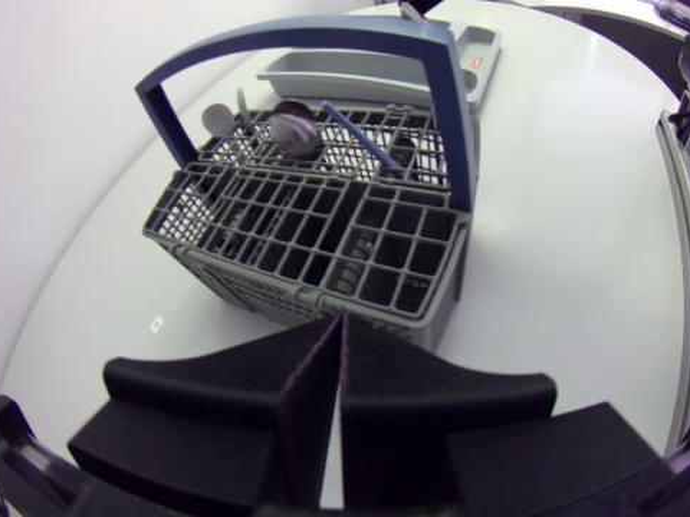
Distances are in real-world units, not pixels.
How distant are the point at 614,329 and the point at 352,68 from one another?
505mm

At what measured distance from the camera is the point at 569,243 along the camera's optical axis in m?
0.252

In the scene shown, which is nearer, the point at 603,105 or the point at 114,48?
the point at 603,105

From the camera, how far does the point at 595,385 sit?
185mm

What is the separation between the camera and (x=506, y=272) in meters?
0.257

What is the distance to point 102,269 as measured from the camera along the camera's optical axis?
0.399 m

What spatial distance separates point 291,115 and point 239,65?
0.663 m

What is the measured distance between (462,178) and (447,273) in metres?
0.047

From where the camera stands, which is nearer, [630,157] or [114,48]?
[630,157]

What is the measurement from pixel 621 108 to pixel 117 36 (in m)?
0.903

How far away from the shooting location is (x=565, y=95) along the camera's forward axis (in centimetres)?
35.8

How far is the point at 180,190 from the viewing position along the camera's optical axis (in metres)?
0.228

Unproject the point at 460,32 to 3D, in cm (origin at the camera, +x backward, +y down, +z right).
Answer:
(-44.3, -39.4, 20.1)

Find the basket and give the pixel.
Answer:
[329, 246]

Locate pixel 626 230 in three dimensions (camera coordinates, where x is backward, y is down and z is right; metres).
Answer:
(-0.238, -0.022, 0.283)

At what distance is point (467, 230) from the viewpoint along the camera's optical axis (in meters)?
0.168

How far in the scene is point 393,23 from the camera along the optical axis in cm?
9.9

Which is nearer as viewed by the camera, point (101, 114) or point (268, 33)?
point (268, 33)
